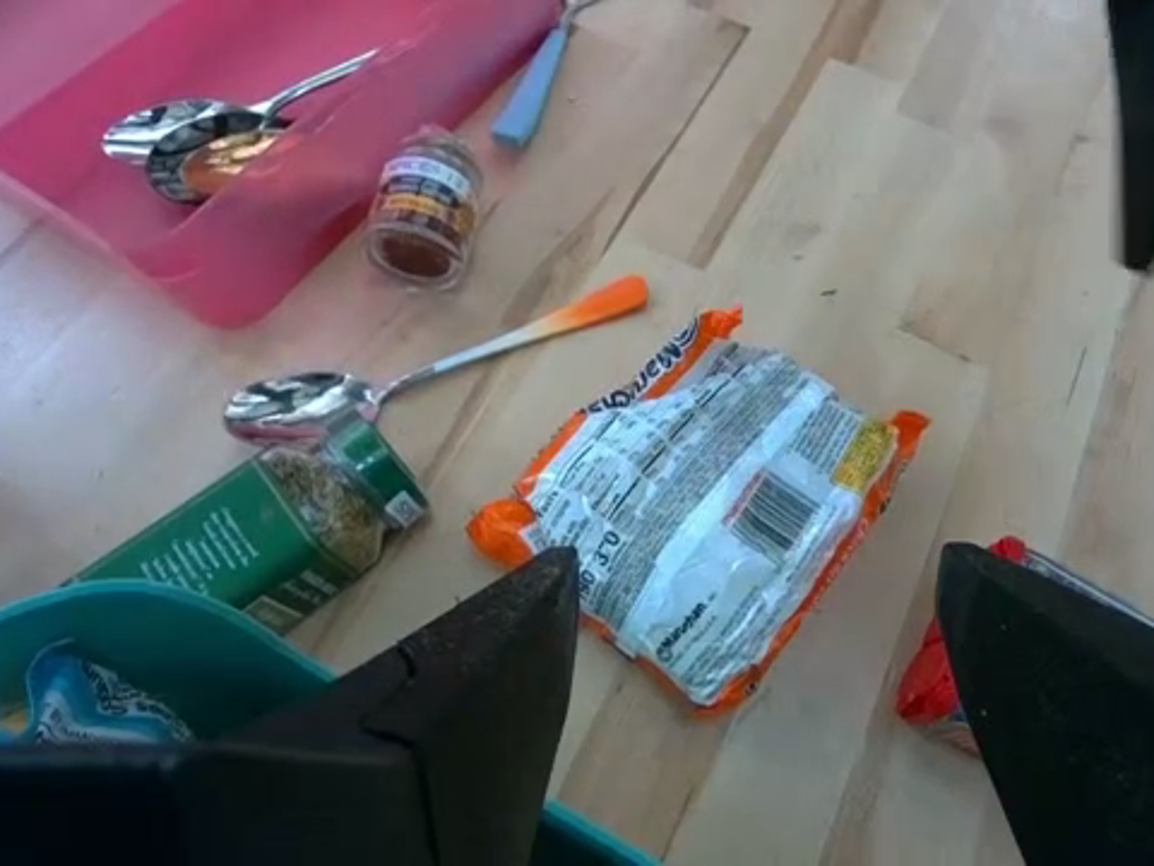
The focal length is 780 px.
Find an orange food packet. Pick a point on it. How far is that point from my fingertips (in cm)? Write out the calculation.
Where the fingertips would meet: pixel (764, 576), depth ≈ 11.0 cm
Orange food packet: pixel (710, 482), depth ≈ 26.4 cm
Forward = object depth - fingertip depth = 26.4 - 11.0 = 15.4 cm
Right of the fingertips ≈ -0.4 cm
Down from the fingertips ≈ -0.5 cm
Total distance = √(forward² + right² + down²) = √(15.4² + (-0.4)² + (-0.5)²) = 15.4 cm
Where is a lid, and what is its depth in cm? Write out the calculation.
Location: (357, 446)
Opposite edges: (333, 424), (422, 516)
Size in pixels = √((422 - 333)² + (516 - 424)²) = 128 px
Actual size ≈ 4.2 cm
Distance from the camera = focal length × actual size / size in pixels = 780 × 4.2 / 128 = 25.6 cm
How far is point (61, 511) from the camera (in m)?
0.285
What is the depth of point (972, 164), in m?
0.382
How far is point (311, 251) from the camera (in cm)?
32.8
